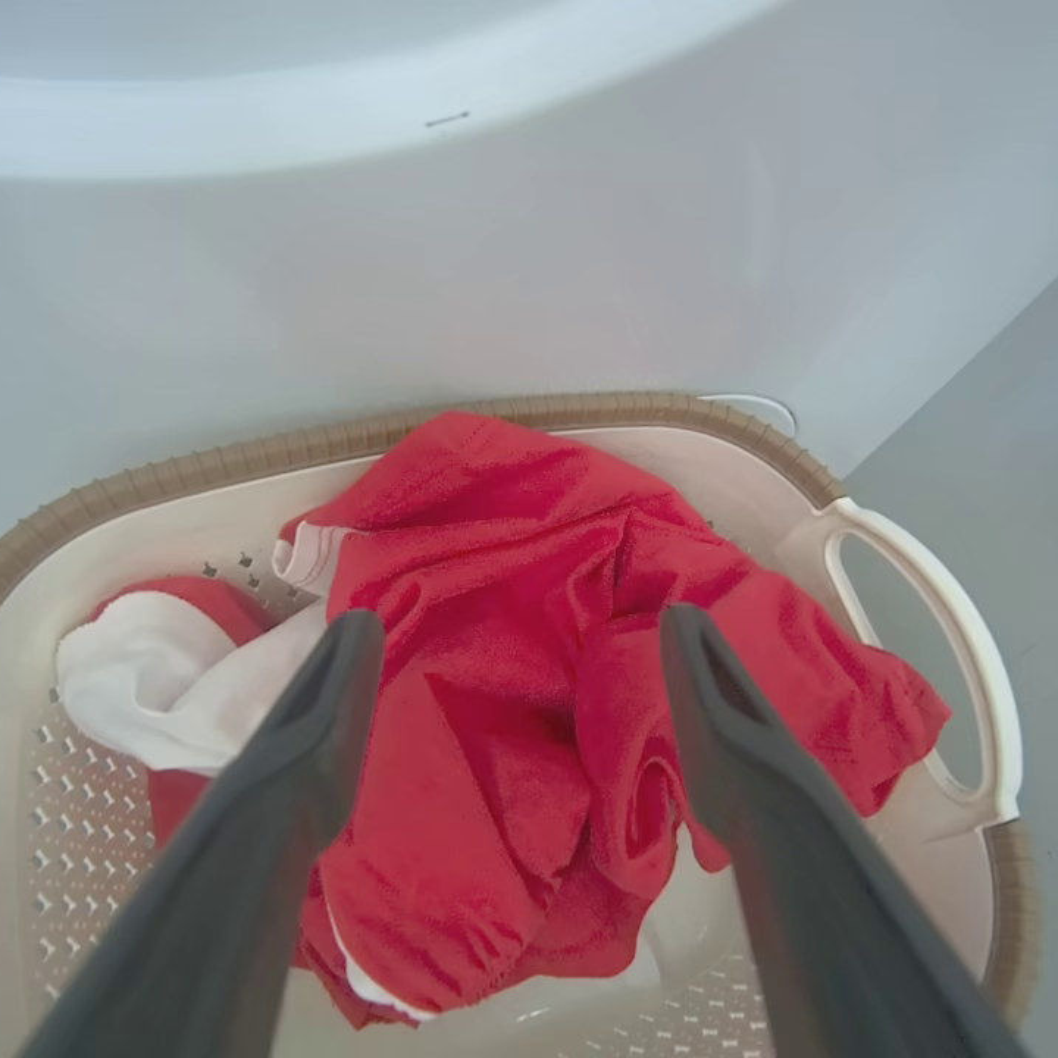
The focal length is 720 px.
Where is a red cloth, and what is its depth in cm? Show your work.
Location: (528, 545)
Endpoints: (388, 454), (660, 891)
Size in pixels = √((660 − 388)² + (891 − 454)²) = 515 px
Real size ≈ 15.3 cm
Depth = focal length × real size / size in pixels = 720 × 15.3 / 515 = 21.4 cm
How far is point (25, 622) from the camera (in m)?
0.201
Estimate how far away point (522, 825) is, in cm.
20.0
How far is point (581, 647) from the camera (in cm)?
23.3
